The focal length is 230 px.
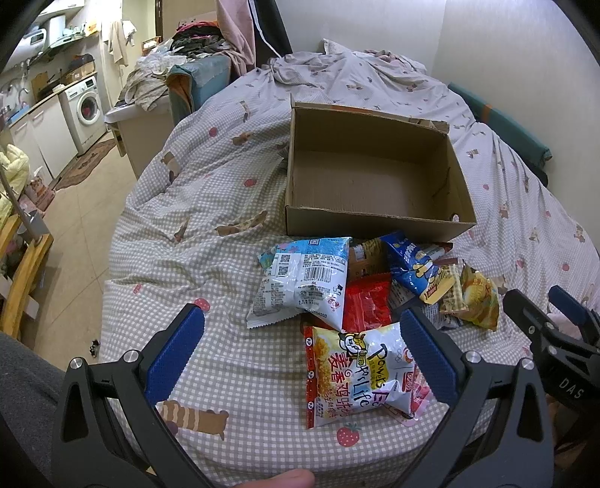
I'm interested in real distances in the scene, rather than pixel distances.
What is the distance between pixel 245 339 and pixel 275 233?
15.3 centimetres

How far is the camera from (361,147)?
391 mm

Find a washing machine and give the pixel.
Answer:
[88, 109]

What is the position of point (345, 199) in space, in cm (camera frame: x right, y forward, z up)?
(7.4, 37.6, 7.0)

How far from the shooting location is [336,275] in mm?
219

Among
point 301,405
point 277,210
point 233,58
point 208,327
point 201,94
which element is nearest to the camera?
point 301,405

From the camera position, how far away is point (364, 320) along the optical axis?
21.1 centimetres

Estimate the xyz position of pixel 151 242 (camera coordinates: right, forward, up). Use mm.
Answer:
(-231, 303, -2)

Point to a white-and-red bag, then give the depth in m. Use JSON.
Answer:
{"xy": [360, 372], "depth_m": 0.162}

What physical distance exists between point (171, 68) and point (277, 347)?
56.2 cm

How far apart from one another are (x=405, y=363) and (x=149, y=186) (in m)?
0.48

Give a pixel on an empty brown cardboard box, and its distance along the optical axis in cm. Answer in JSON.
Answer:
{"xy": [379, 222], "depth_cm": 27.3}

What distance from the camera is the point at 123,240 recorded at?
0.31 meters

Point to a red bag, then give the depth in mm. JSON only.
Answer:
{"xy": [366, 308], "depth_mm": 220}

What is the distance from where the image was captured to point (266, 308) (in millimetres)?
227

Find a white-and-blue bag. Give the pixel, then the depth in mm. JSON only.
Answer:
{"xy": [304, 282], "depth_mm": 215}

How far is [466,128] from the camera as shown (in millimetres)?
683

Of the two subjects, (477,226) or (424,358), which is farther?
(477,226)

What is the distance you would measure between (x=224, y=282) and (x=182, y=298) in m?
0.06

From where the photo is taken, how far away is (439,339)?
0.07 metres

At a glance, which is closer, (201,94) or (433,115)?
(201,94)

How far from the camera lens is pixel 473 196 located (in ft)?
1.42
